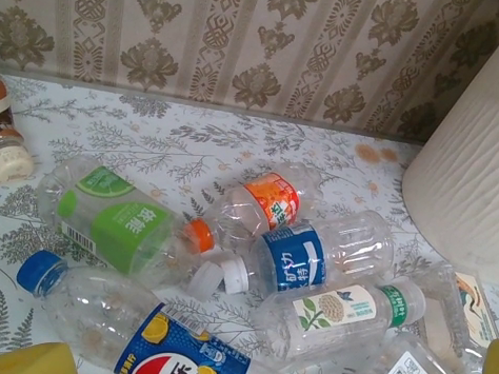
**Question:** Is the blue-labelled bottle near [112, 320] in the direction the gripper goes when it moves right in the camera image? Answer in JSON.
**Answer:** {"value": "no"}

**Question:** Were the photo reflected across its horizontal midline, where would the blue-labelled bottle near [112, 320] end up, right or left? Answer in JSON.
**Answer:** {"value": "left"}

